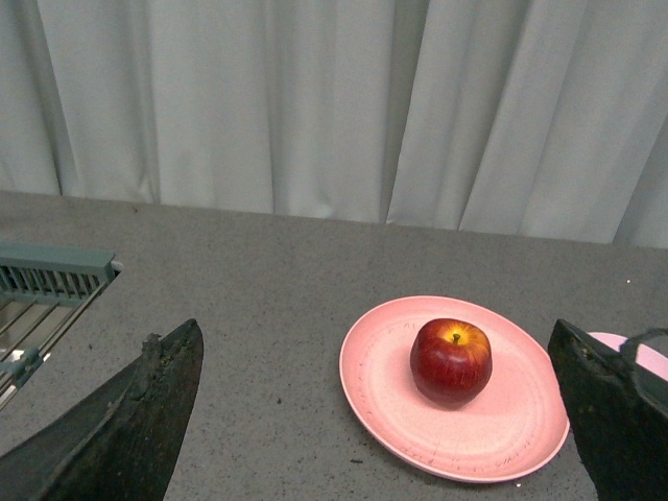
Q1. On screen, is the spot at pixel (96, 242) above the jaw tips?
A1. Yep

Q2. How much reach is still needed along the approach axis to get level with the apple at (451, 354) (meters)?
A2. 0.201

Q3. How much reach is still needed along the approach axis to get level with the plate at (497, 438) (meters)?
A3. 0.169

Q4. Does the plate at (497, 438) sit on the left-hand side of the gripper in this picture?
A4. Nope

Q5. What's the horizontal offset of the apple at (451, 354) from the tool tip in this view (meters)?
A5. right: 0.096

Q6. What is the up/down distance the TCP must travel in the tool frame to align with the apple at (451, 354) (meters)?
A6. down: 0.196

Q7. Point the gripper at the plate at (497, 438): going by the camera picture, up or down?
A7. down

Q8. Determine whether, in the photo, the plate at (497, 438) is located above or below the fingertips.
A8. Below

